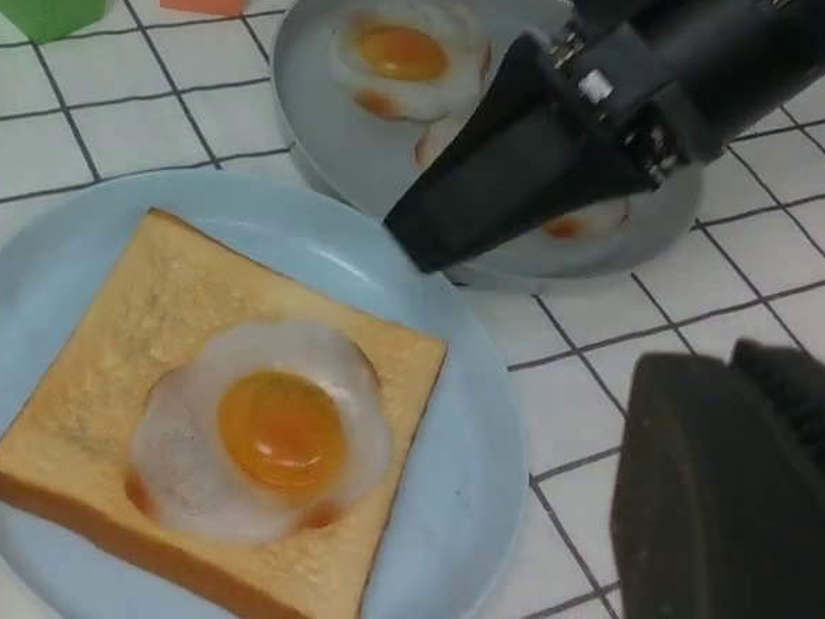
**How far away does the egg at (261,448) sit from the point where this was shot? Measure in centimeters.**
38.6 cm

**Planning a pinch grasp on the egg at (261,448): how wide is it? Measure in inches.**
3.3 in

